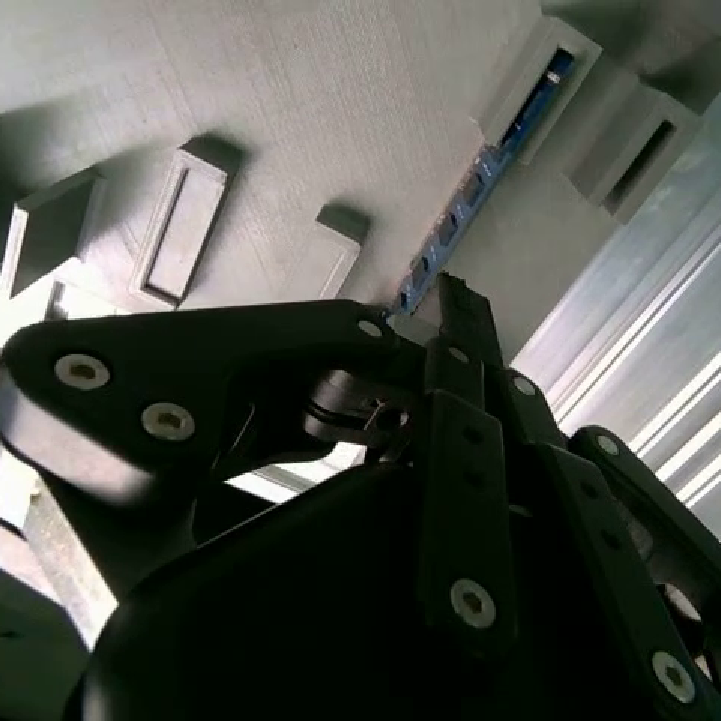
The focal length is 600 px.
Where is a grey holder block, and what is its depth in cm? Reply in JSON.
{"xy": [205, 168], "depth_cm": 18.5}
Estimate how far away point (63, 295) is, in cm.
23.0
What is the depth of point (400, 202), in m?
0.199
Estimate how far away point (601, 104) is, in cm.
18.1
